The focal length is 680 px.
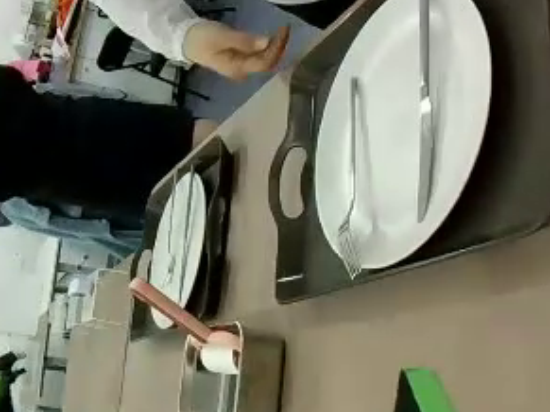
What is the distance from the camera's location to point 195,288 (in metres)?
1.00

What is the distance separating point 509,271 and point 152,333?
85.0 cm

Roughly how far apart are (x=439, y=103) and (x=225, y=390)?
1.503ft

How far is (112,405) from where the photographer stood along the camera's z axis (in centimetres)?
218.0

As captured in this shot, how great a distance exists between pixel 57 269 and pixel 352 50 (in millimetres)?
4154

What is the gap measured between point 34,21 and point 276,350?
452.6cm

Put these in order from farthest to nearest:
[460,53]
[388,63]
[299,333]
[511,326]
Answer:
[299,333] → [388,63] → [460,53] → [511,326]

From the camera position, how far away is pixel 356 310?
2.036ft

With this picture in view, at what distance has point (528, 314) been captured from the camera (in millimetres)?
430

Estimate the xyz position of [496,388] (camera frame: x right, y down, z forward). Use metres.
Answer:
(0.152, 0.123, 0.440)

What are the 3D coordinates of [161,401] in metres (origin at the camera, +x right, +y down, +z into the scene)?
(-0.180, 0.317, 1.068)

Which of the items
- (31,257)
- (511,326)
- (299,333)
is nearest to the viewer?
(511,326)

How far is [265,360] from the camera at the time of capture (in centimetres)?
70.1

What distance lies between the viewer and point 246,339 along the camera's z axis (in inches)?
27.48

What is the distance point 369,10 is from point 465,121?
0.23 meters

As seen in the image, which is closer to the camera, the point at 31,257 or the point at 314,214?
the point at 314,214

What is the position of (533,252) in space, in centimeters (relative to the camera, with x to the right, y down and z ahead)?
(17.4, 3.1, 43.9)

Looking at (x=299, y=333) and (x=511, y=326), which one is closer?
(x=511, y=326)

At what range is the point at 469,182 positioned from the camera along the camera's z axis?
512 millimetres

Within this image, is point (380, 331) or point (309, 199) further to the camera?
point (309, 199)

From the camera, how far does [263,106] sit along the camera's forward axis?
3.045 ft

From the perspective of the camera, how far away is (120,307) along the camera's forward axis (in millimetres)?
2248

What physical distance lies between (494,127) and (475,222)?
0.07 m
